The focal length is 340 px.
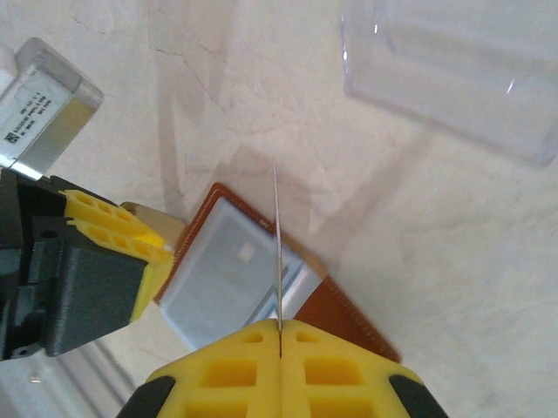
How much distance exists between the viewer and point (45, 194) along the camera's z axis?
0.530 ft

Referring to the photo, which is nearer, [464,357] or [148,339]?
[464,357]

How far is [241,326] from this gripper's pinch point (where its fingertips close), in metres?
0.123

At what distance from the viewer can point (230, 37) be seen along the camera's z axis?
0.232m

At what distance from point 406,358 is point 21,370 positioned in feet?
1.197

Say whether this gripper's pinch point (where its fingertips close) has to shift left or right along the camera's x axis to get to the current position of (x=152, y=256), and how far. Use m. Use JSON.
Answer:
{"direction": "left", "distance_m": 0.065}

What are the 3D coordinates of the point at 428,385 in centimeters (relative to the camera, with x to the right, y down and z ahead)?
(8.0, 9.1, 17.6)

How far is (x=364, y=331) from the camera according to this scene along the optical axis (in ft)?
0.619

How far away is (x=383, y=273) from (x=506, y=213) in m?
0.066

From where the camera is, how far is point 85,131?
0.973 feet

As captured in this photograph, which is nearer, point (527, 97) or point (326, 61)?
point (527, 97)

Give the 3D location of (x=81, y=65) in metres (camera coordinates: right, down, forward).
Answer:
(-0.171, -0.128, 0.301)

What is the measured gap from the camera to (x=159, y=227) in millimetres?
240

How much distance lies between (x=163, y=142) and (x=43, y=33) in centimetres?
19.5

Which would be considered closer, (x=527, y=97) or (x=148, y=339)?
(x=527, y=97)

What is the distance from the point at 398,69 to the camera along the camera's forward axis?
0.602ft

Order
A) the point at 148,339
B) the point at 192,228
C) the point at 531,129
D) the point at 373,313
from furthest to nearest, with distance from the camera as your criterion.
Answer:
the point at 148,339
the point at 192,228
the point at 373,313
the point at 531,129

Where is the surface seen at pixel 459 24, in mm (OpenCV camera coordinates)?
(93, -94, 171)

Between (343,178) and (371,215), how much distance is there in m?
0.027

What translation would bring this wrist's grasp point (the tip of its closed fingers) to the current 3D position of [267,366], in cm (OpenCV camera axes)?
(-0.3, -0.4, -2.6)

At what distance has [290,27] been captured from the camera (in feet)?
0.696

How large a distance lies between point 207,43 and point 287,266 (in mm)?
165

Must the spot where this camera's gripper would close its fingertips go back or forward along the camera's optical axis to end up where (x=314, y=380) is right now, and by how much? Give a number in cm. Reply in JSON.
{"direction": "back", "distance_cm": 2.2}

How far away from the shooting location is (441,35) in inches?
6.86

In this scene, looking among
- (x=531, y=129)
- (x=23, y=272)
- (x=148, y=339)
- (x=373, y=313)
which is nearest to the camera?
(x=23, y=272)

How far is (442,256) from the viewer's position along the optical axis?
0.570ft

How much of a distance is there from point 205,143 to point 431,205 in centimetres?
15.1
